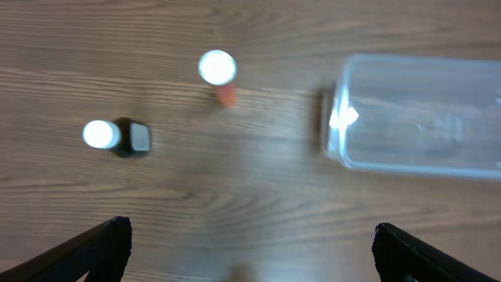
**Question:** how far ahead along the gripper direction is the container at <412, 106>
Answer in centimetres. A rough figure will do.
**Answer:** Around 30 cm forward.

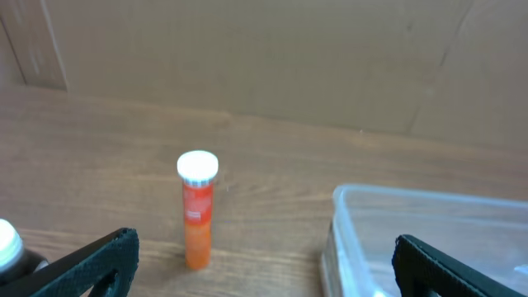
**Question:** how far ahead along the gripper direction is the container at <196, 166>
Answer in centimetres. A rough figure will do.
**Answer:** Around 13 cm forward.

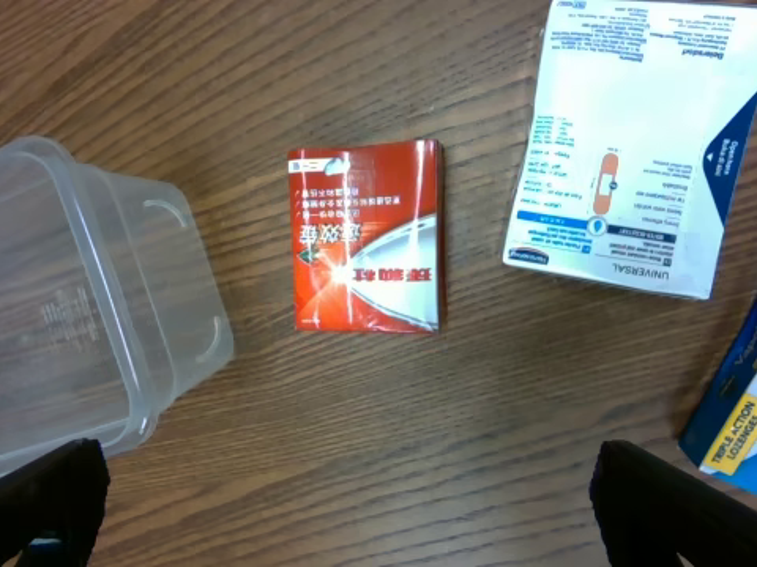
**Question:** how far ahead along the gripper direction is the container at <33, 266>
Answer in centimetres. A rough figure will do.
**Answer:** Around 23 cm forward.

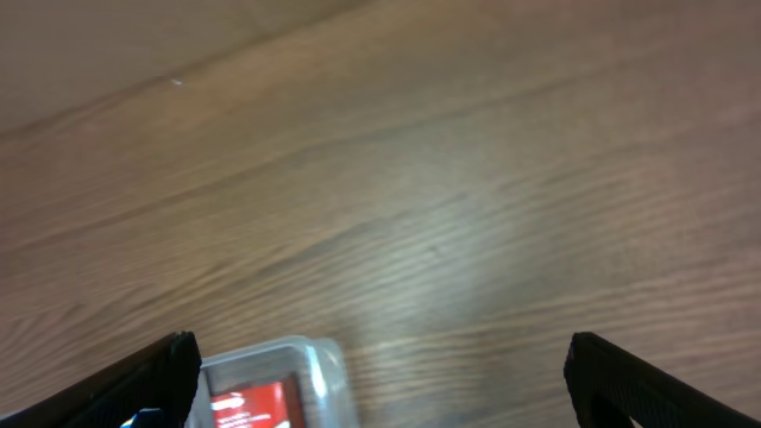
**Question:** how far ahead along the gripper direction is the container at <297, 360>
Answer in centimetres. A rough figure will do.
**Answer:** Around 21 cm forward.

